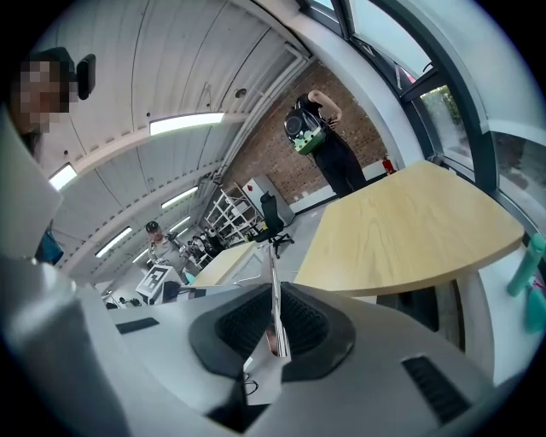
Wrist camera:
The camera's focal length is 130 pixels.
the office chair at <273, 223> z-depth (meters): 2.4
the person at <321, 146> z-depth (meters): 1.1
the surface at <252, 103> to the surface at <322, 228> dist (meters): 3.4
